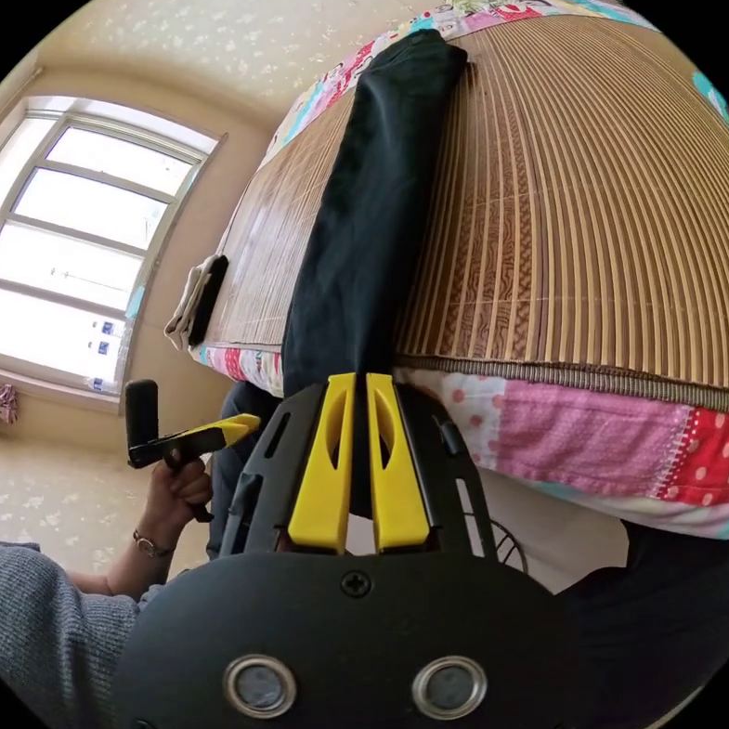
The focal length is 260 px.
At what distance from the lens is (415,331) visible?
0.683 ft

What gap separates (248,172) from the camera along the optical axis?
1.438 metres

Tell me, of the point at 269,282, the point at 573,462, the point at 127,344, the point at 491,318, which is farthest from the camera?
the point at 127,344

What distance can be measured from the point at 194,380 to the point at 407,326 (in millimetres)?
1758

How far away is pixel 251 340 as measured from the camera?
0.455m

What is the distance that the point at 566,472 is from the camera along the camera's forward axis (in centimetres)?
12.1

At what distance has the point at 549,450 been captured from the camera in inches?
5.02

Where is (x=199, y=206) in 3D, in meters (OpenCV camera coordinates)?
(-1.054, -1.043, 1.310)

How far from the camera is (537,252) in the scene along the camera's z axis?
0.146 meters

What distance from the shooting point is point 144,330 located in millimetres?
1248

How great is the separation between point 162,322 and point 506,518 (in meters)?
1.953

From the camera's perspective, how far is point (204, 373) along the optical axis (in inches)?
61.35

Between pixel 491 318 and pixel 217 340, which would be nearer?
pixel 491 318

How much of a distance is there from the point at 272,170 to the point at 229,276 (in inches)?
18.81

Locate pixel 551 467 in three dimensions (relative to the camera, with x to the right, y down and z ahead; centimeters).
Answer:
(11.6, 6.1, 12.8)

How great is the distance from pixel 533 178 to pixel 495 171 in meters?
0.041

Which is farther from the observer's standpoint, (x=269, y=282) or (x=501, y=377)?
(x=269, y=282)

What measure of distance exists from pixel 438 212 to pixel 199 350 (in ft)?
2.942

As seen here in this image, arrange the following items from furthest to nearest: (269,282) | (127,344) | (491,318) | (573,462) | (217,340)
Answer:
(127,344) → (217,340) → (269,282) → (491,318) → (573,462)

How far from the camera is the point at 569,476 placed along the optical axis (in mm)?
120

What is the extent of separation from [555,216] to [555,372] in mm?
112

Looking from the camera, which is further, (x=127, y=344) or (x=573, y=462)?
(x=127, y=344)

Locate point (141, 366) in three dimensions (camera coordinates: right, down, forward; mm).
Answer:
(-1390, -15, 1265)
